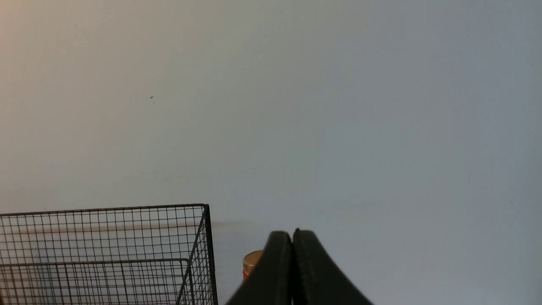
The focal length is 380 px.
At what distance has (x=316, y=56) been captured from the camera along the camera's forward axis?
569mm

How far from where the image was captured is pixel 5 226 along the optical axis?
2.140 feet

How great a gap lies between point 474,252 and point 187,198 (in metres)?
0.463

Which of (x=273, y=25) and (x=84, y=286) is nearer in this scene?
(x=273, y=25)

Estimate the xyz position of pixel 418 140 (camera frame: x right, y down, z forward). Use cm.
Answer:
(20.9, -2.8, 58.1)

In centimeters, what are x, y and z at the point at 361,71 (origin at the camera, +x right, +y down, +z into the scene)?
(12.1, -13.0, 56.9)

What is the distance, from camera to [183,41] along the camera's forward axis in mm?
578

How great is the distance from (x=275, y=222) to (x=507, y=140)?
0.371 metres

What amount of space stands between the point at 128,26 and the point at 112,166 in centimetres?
21.8

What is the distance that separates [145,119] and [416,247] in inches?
18.52

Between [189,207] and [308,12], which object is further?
[189,207]

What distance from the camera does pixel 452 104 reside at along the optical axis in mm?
570

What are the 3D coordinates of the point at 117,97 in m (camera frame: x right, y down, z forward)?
(-0.250, -0.096, 0.599)

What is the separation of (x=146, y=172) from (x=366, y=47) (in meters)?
0.392

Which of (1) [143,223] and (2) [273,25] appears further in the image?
(1) [143,223]

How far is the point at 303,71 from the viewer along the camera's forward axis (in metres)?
0.575

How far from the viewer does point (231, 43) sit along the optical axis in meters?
0.574

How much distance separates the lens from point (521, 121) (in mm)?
568

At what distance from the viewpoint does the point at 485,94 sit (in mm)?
565

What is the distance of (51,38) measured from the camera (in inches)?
23.20

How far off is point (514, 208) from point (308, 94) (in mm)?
359
